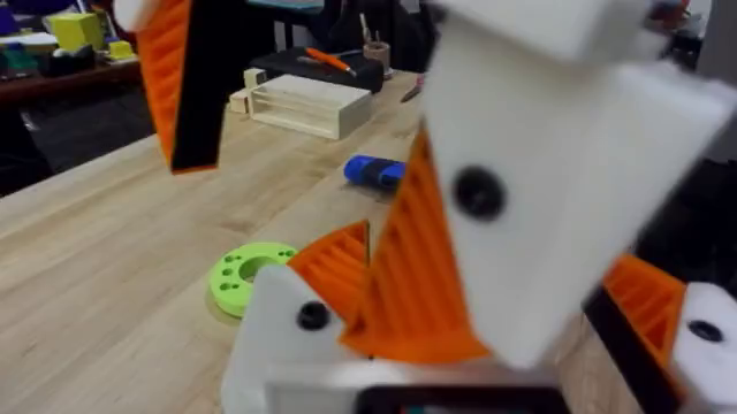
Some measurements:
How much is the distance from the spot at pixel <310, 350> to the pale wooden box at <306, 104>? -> 634 mm.
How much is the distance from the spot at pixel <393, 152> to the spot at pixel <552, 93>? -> 585 mm.
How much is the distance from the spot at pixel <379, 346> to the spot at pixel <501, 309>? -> 51 mm.
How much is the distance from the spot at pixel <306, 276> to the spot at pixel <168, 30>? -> 113 mm.
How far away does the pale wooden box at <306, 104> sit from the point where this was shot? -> 695 mm.
